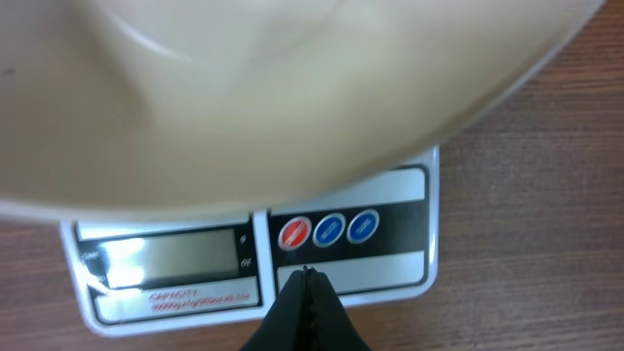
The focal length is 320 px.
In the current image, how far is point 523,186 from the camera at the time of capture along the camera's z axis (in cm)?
16.2

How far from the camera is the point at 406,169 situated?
0.132 m

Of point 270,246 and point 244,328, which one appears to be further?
point 244,328

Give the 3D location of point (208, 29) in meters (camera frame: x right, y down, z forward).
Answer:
(-0.035, -0.049, 0.105)

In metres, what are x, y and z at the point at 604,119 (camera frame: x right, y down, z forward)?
(0.153, -0.030, 0.165)

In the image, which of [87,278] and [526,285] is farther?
[526,285]

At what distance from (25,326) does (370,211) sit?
16.2 cm

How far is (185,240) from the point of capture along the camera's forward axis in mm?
126

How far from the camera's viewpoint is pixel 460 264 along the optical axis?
0.162 m

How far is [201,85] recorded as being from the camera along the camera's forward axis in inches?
3.99

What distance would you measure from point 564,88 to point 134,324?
0.231 meters

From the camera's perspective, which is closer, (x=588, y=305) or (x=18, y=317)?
(x=18, y=317)

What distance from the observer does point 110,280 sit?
126 millimetres

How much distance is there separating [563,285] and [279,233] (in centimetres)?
15.8

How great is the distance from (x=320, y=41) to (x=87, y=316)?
14.1cm

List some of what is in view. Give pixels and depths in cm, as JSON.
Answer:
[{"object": "scale", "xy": [146, 307], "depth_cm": 12.9}, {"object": "display", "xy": [172, 258], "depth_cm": 12.7}, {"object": "buttons", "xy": [330, 229], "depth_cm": 13.2}]

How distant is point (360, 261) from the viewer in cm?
13.7

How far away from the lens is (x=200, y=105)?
0.096 metres
